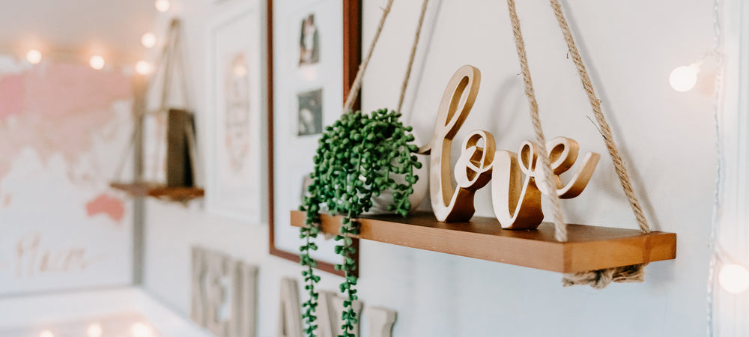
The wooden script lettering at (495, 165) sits 0.693 m from the camera.
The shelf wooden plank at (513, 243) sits 0.616 m from the camera.
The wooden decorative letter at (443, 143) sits 0.796 m from the camera.
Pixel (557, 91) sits 0.744 m from the camera.
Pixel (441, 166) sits 0.792 m from the camera.
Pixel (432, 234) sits 0.699 m from the camera.
